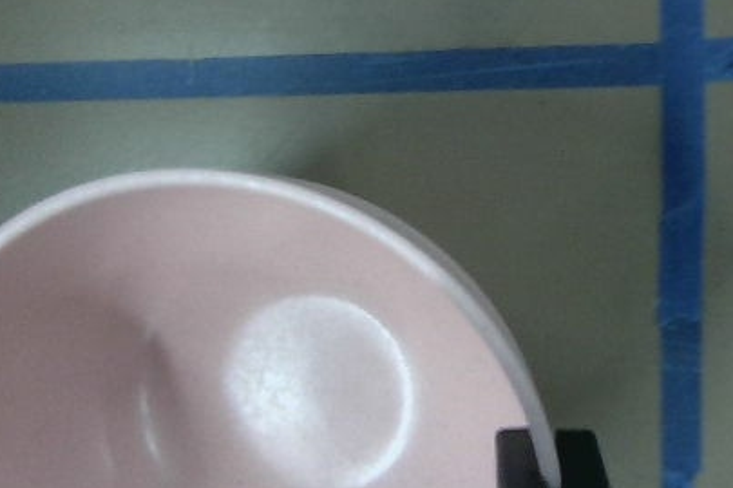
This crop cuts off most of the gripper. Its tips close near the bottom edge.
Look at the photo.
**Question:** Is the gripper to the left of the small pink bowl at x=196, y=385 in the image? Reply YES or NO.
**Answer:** NO

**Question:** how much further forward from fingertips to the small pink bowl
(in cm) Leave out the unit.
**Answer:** 2.5

